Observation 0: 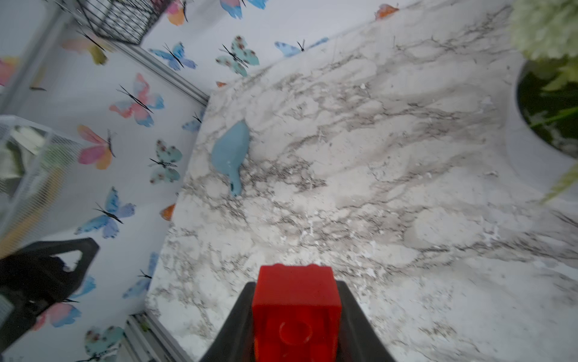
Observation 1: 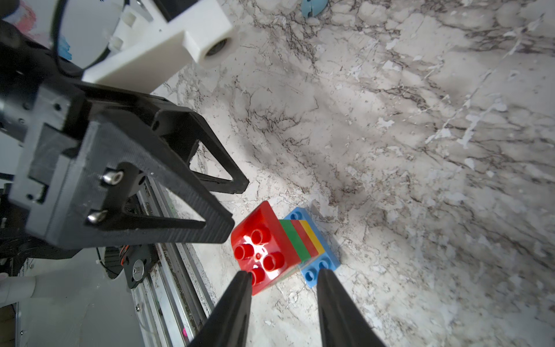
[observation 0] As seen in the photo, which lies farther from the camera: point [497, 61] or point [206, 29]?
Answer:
Point [206, 29]
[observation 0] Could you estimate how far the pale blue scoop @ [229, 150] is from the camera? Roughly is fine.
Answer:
Approximately 54 cm
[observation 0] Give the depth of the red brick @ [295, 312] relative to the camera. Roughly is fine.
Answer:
Approximately 7 cm
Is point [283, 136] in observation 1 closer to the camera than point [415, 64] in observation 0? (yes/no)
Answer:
Yes
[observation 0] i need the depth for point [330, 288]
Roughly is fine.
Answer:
Approximately 7 cm
